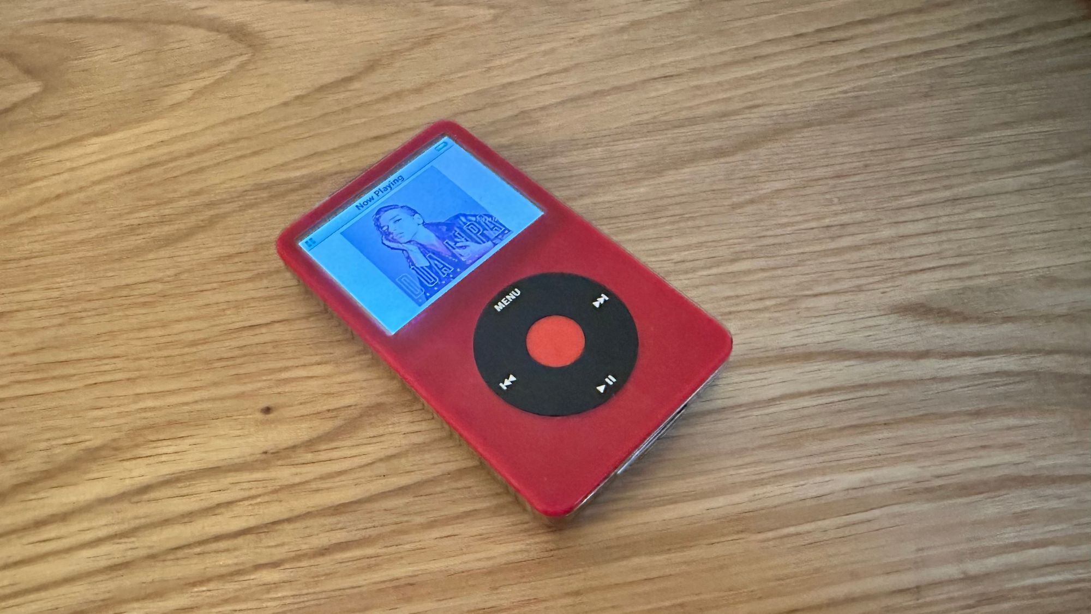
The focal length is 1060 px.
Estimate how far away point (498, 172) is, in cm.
28.2
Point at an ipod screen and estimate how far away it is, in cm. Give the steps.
Position in the image: (419, 233)
Opposite edges: (334, 279), (508, 185)
Apparent size = √((508 − 334)² + (279 − 185)²) = 198 px
Physical size ≈ 5.1 cm
Distance = focal length × physical size / apparent size = 1060 × 5.1 / 198 = 27.3 cm
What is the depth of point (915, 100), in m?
0.296
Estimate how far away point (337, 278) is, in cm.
26.7
